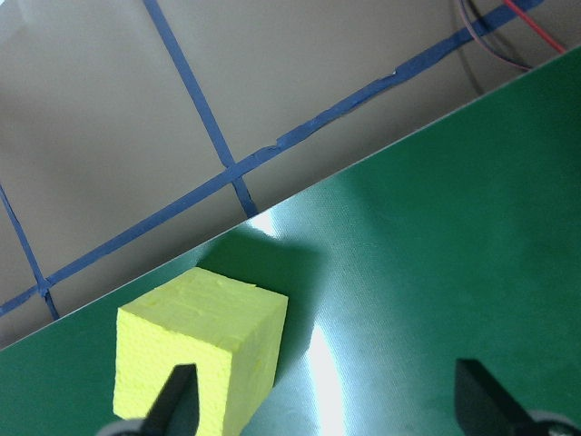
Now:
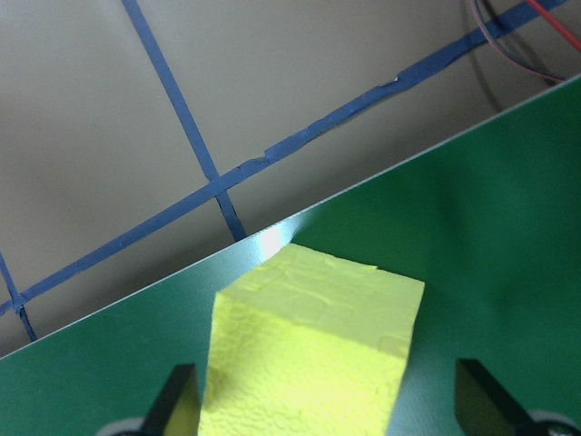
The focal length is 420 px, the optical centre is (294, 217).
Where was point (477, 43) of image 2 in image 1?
[464, 40]
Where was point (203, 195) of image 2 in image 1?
[220, 181]
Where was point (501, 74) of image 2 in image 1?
[486, 66]
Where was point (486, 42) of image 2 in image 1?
[472, 39]
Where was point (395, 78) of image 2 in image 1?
[393, 72]
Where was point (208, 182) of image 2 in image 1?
[224, 169]
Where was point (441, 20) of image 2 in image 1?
[433, 20]
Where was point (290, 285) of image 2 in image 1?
moved
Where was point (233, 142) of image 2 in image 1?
[248, 132]
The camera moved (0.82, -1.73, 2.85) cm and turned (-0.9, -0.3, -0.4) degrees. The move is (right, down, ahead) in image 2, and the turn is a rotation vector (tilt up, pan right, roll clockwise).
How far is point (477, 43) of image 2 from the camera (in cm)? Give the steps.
Match in image 1: (464, 40)
Lens distortion: small
Corrected for the turn = (464, 40) rotated by (0.9, 0.3, 0.4) degrees = (469, 33)
Parallax in y = 33 − 43 = -10 px
Pixels from centre = 33 − 217 = -184 px
Depth = (focal length × move down − pixels from centre × move ahead) ÷ parallax = (420 × (-1.73) − (-184) × 2.85) ÷ (-10) = (-726.6 − (-524.4)) ÷ (-10) = -202.2 ÷ (-10) = 20.2 cm
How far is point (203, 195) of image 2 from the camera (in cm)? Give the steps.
Match in image 1: (220, 181)
Lens distortion: small
Corrected for the turn = (220, 181) rotated by (0.9, 0.3, 0.4) degrees = (222, 174)
Parallax in y = 174 − 195 = -21 px
Pixels from centre = 174 − 217 = -43 px
Depth = (focal length × move down − pixels from centre × move ahead) ÷ parallax = (420 × (-1.73) − (-43) × 2.85) ÷ (-21) = (-726.6 − (-122.55)) ÷ (-21) = -604.05 ÷ (-21) = 28.8 cm
